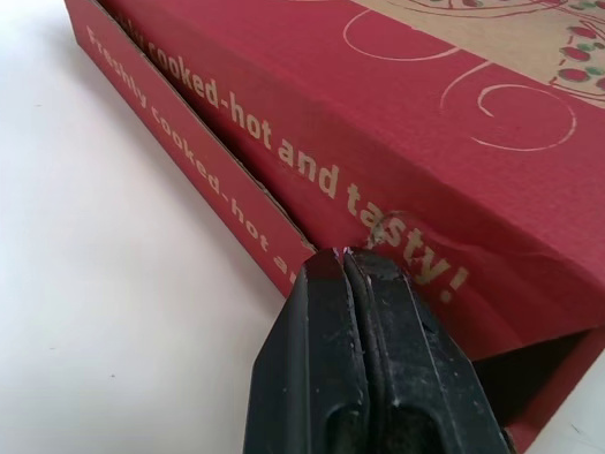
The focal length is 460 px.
Along the viewing direction, how far away is the point at (378, 112), in inches?
Answer:
3.5 inches.
the depth at the point at (279, 187), in inches?
Answer:
4.7 inches.
What's the distance from my viewpoint to the point at (355, 60), in inches?
Answer:
4.1 inches.
camera to the point at (438, 2) distance pls
Use inches.
Answer:
5.4 inches.
